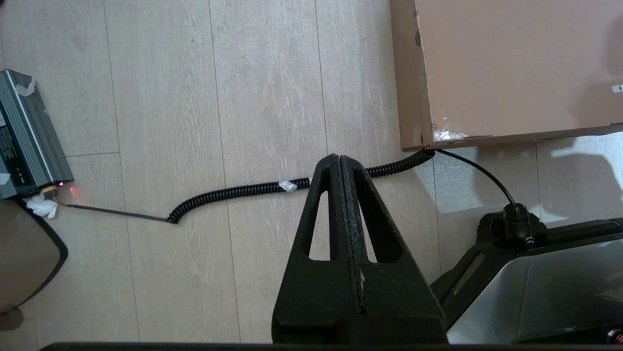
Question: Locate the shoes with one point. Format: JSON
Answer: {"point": null}

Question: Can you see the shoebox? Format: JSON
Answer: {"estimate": true}

